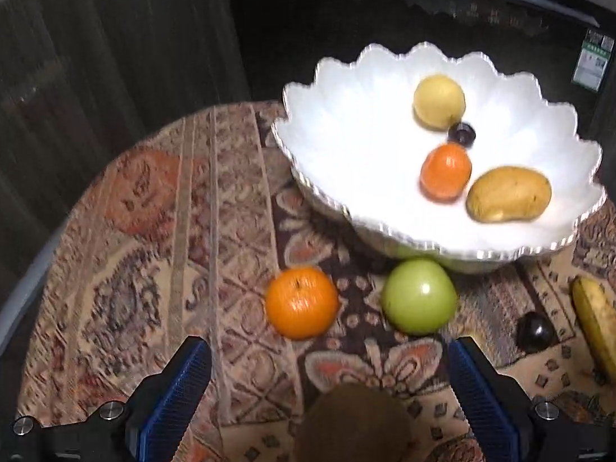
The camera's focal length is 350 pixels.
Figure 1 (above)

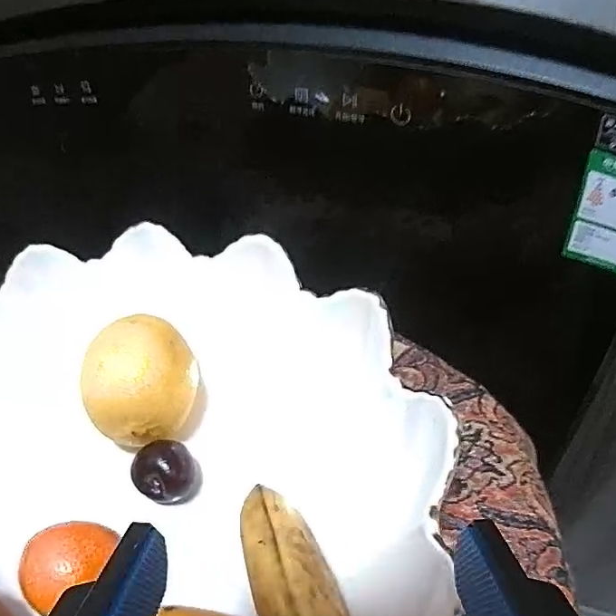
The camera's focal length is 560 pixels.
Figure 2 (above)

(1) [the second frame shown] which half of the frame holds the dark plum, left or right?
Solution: Left.
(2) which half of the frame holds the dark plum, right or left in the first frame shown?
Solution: Right.
